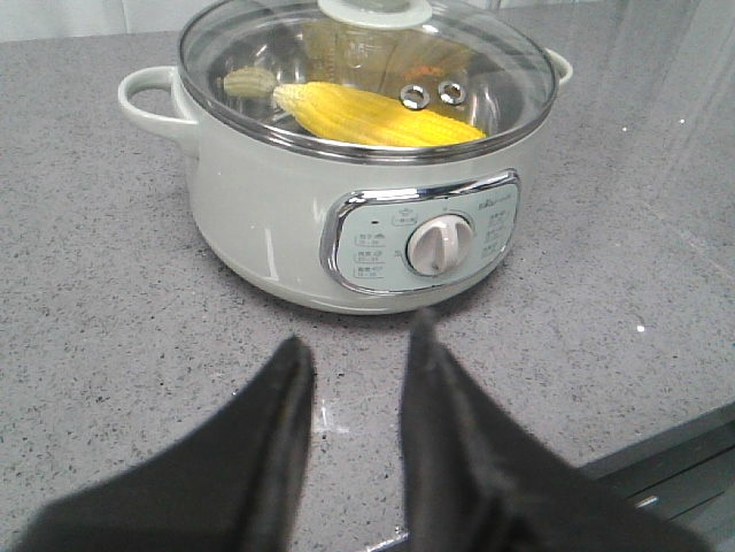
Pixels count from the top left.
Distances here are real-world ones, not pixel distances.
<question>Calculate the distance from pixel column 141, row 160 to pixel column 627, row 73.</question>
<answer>58 centimeters</answer>
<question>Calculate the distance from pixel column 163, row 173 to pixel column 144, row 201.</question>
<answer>4 centimeters</answer>
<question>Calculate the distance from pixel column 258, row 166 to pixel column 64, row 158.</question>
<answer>28 centimeters</answer>
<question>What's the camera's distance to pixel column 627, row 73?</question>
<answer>71 centimeters</answer>
